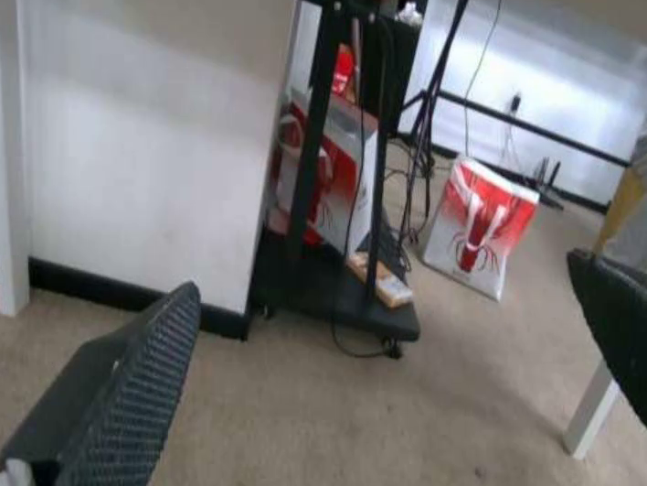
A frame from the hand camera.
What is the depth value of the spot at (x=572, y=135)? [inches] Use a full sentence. The estimated depth of the spot at (x=572, y=135) from the camera is 117.9 in.
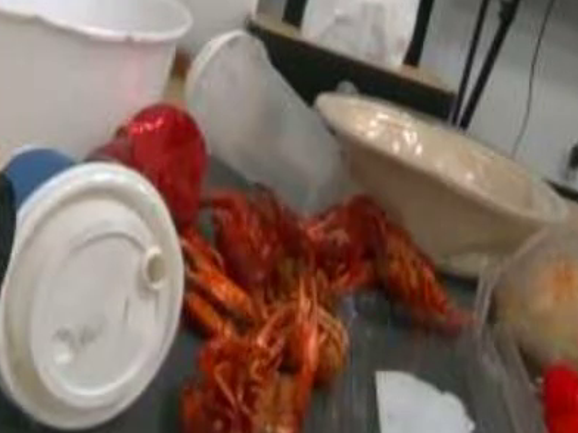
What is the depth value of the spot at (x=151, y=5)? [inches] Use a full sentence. The estimated depth of the spot at (x=151, y=5) from the camera is 23.8 in.
